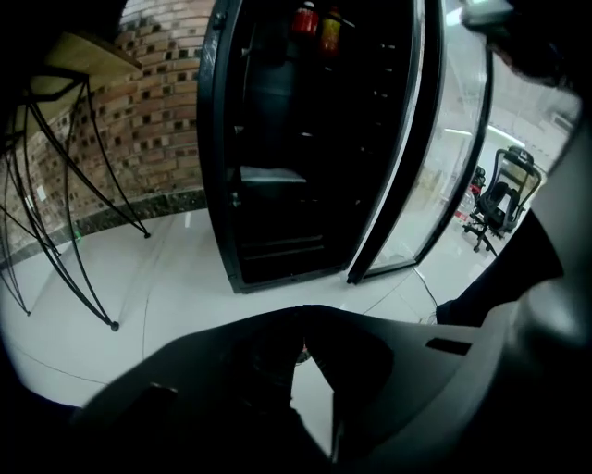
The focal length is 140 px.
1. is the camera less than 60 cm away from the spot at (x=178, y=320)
Yes.
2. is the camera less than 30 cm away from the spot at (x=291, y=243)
No.
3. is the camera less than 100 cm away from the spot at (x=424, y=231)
Yes.
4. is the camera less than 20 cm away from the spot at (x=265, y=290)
No.
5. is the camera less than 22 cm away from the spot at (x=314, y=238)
No.
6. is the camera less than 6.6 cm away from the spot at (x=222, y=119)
No.
